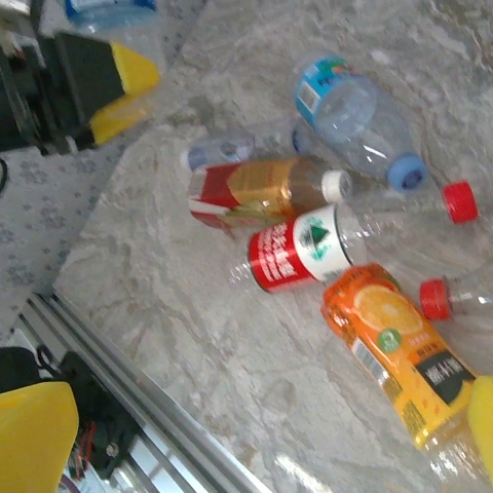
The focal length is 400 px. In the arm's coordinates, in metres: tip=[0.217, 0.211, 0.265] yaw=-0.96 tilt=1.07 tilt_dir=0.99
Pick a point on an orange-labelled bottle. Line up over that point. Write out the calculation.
Orange-labelled bottle: pixel (400, 348)
Where the gripper would land: (459, 439)
Gap right in the picture ≈ -0.023 m
Gap up in the picture ≈ 0.056 m
Picture right, in the arm's axes = (cos(yaw), sin(yaw)) = (cos(-0.96), sin(-0.96)) = (0.574, -0.819)
Picture up, in the arm's axes = (-sin(yaw), cos(yaw)) = (0.819, 0.574)
Move = gap right · picture right + gap up · picture up = -0.023 · (0.574, -0.819) + 0.056 · (0.819, 0.574) = (0.033, 0.051) m
Goal = tip + move = (0.217, 0.211) + (0.033, 0.051) = (0.250, 0.262) m
Length of the move = √(0.033² + 0.051²) = 0.061 m
Lined up before the move (within 0.02 m)? 0.061 ≥ 0.02, so no
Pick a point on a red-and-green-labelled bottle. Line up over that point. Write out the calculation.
Red-and-green-labelled bottle: pixel (298, 248)
Where the gripper would land: (459, 439)
Gap right in the picture ≈ -0.091 m
Gap up in the picture ≈ 0.152 m
Picture right, in the arm's axes = (cos(yaw), sin(yaw)) = (cos(-0.96), sin(-0.96)) = (0.574, -0.819)
Picture up, in the arm's axes = (-sin(yaw), cos(yaw)) = (0.819, 0.574)
Move = gap right · picture right + gap up · picture up = -0.091 · (0.574, -0.819) + 0.152 · (0.819, 0.574) = (0.072, 0.162) m
Goal = tip + move = (0.217, 0.211) + (0.072, 0.162) = (0.289, 0.373) m
Length of the move = √(0.072² + 0.162²) = 0.177 m
Lined up before the move (within 0.02 m)? 0.177 ≥ 0.02, so no
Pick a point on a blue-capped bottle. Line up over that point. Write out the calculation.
Blue-capped bottle: pixel (354, 108)
Where the gripper would land: (459, 439)
Gap right in the picture ≈ -0.022 m
Gap up in the picture ≈ 0.275 m
Picture right, in the arm's axes = (cos(yaw), sin(yaw)) = (cos(-0.96), sin(-0.96)) = (0.574, -0.819)
Picture up, in the arm's axes = (-sin(yaw), cos(yaw)) = (0.819, 0.574)
Move = gap right · picture right + gap up · picture up = -0.022 · (0.574, -0.819) + 0.275 · (0.819, 0.574) = (0.213, 0.176) m
Goal = tip + move = (0.217, 0.211) + (0.213, 0.176) = (0.430, 0.387) m
Length of the move = √(0.213² + 0.176²) = 0.276 m
Lined up before the move (within 0.02 m)? 0.276 ≥ 0.02, so no
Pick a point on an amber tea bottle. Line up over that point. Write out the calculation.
Amber tea bottle: pixel (258, 189)
Where the gripper would land: (459, 439)
Gap right in the picture ≈ -0.130 m
Gap up in the picture ≈ 0.229 m
Picture right, in the arm's axes = (cos(yaw), sin(yaw)) = (cos(-0.96), sin(-0.96)) = (0.574, -0.819)
Picture up, in the arm's axes = (-sin(yaw), cos(yaw)) = (0.819, 0.574)
Move = gap right · picture right + gap up · picture up = -0.130 · (0.574, -0.819) + 0.229 · (0.819, 0.574) = (0.113, 0.238) m
Goal = tip + move = (0.217, 0.211) + (0.113, 0.238) = (0.330, 0.449) m
Length of the move = √(0.113² + 0.238²) = 0.263 m
Lined up before the move (within 0.02 m)? 0.263 ≥ 0.02, so no
